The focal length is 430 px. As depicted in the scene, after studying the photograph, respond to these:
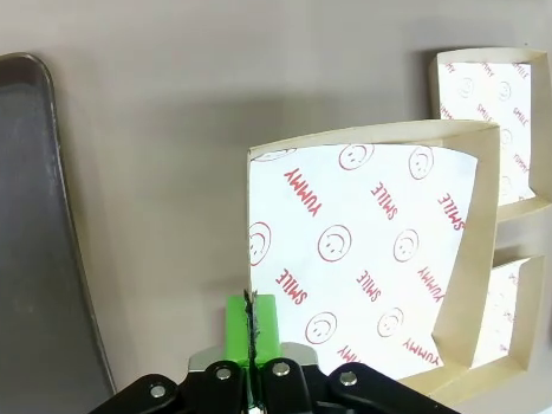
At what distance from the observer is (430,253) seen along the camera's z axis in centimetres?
19.6

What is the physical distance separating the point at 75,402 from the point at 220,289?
0.186 metres

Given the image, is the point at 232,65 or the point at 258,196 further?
the point at 232,65

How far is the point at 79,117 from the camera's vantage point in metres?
0.297

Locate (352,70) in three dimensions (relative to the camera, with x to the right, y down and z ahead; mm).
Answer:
(62, -107, 324)

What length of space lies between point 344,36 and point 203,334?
271 mm

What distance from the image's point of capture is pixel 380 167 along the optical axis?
17.4 centimetres

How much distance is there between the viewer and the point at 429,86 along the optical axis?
338 millimetres

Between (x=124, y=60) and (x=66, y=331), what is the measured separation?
231 millimetres

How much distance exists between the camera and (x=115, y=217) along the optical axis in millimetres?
318

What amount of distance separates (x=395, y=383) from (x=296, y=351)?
0.032m

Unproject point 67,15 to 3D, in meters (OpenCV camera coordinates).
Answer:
(-0.158, -0.146, 0.278)

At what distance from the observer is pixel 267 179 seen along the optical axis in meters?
0.156

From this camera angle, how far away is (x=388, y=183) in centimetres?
17.6

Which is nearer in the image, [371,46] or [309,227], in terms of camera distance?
[309,227]

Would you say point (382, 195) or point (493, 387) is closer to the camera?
point (382, 195)

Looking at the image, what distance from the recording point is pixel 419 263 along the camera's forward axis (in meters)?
0.196
